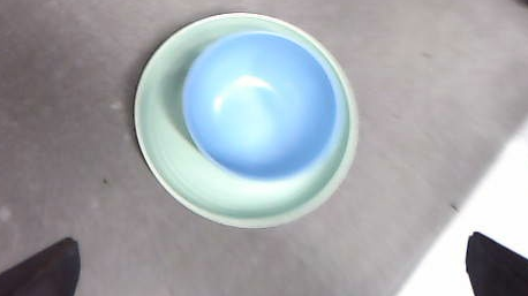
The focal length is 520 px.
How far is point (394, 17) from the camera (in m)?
0.57
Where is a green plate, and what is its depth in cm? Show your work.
Position in the image: (224, 197)
Edges: (135, 120), (356, 120)
Apparent size = 356 - 135 = 221 px
Actual size ≈ 20.7 cm
Distance from the camera = focal length * actual size / apparent size = 520 * 20.7 / 221 = 48.7 cm
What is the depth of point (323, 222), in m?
0.48
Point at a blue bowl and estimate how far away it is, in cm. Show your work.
Position in the image: (262, 114)
Edges: (183, 104), (337, 104)
Apparent size = 337 - 183 = 154 px
Actual size ≈ 13.3 cm
Distance from the camera = focal length * actual size / apparent size = 520 * 13.3 / 154 = 44.9 cm
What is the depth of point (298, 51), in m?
0.47
